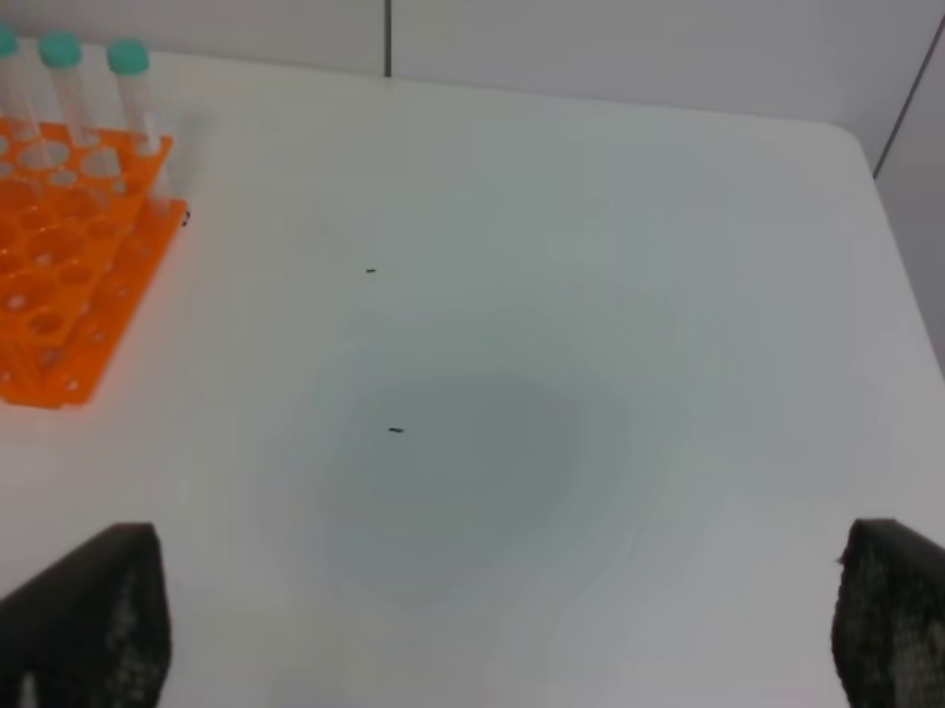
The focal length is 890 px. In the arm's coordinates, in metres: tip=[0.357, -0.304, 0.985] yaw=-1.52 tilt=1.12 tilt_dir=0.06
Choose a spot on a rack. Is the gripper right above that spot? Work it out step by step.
Rack: pixel (67, 282)
Going straight down, the gripper lands: below the image
Offset right in the image ≈ -0.212 m
Offset up in the image ≈ 0.281 m
Image right, in the arm's axes = (cos(yaw), sin(yaw)) = (cos(-1.52), sin(-1.52)) = (0.051, -0.999)
Image up, in the arm's axes = (-sin(yaw), cos(yaw)) = (0.999, 0.051)
Move = offset right × image right + offset up × image up = -0.212 × (0.051, -0.999) + 0.281 × (0.999, 0.051) = (0.270, 0.226) m
New position = tip + move = (0.357, -0.304) + (0.270, 0.226) = (0.627, -0.078) m
Length of the move = √(0.270² + 0.226²) = 0.352 m
Lined up (within 0.02 m)? 0.352 ≥ 0.02, so no
